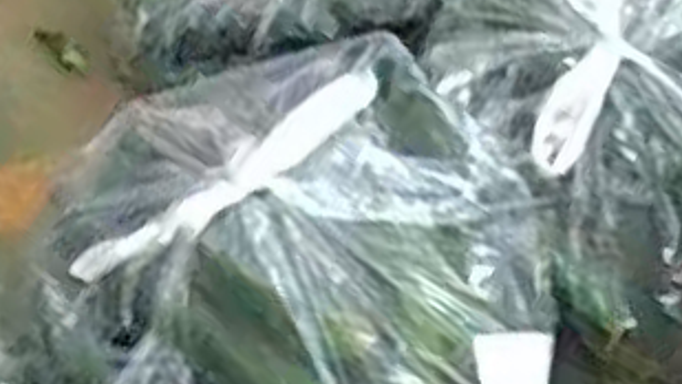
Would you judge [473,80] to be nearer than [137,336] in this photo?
No

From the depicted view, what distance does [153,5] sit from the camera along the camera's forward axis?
1042 millimetres

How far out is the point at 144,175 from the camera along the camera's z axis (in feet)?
2.825

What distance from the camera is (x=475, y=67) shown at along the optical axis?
34.61 inches

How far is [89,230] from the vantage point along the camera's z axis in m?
0.825

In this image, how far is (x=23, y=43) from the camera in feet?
3.840

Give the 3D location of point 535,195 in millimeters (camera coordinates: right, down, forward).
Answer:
(116, 2, 815)

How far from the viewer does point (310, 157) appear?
0.818m

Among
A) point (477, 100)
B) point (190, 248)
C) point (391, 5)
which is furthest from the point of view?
point (391, 5)

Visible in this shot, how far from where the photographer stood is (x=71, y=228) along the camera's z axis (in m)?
0.842

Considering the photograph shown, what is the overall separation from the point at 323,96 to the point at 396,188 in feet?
0.304

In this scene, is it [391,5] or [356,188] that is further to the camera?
[391,5]

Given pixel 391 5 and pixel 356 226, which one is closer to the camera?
pixel 356 226

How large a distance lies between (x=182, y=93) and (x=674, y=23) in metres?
0.329

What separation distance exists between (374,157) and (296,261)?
3.60 inches

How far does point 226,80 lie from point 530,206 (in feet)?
0.835

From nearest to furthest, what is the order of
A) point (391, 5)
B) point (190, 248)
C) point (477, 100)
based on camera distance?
point (190, 248)
point (477, 100)
point (391, 5)

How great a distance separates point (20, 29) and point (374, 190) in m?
0.495

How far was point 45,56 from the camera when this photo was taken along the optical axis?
117.6 centimetres

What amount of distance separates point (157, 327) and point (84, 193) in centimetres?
14.7

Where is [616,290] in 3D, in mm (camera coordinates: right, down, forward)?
(163, 58, 807)

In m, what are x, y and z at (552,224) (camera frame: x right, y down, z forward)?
(0.126, 0.019, 0.811)

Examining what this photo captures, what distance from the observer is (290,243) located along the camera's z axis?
2.524 ft
